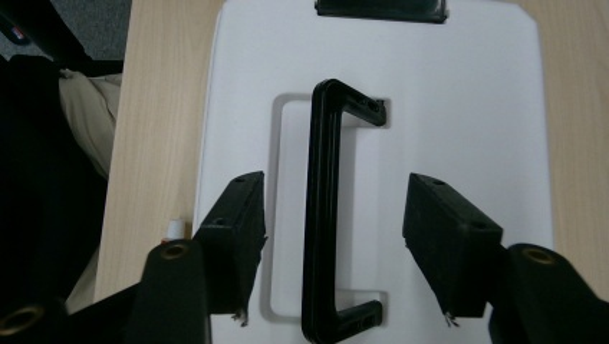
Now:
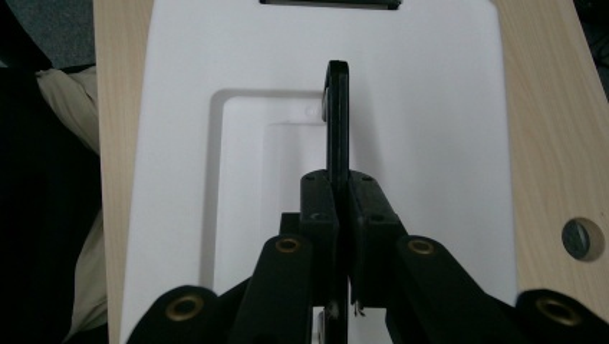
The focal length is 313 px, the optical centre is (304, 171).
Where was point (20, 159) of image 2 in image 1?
[18, 186]
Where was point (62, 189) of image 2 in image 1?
[59, 225]
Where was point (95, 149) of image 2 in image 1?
[107, 172]
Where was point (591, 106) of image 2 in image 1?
out of view
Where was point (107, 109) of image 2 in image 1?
[122, 149]
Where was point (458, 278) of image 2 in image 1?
on the gripper
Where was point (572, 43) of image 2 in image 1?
out of view
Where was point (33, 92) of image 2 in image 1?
[51, 98]
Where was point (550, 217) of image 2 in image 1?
out of view
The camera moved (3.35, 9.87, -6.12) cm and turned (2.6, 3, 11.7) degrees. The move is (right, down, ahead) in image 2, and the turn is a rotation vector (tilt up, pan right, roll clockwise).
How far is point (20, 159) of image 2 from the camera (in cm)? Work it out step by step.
Same point in image 1: (18, 186)
Lens distortion: small
With the camera's turn undone = (18, 186) rotated by (-2.6, -3, -11.7) degrees = (-5, 264)
Parallax in y = 264 - 159 = 105 px
Pixels from centre = 264 - 171 = 93 px
Depth = (focal length * move down - pixels from centre * move ahead) / parallax = (313 * 9.87 - 93 * (-6.12)) / 105 = (3089.31 - (-569.16)) / 105 = 3658.47 / 105 = 34.8 cm
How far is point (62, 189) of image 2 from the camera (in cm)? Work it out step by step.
Same point in image 1: (59, 225)
Lens distortion: small
With the camera's turn undone = (59, 225) rotated by (-2.6, -3, -11.7) degrees = (47, 296)
Parallax in y = 296 - 189 = 107 px
Pixels from centre = 296 - 171 = 125 px
Depth = (focal length * move down - pixels from centre * move ahead) / parallax = (313 * 9.87 - 125 * (-6.12)) / 107 = (3089.31 - (-765)) / 107 = 3854.31 / 107 = 36.0 cm
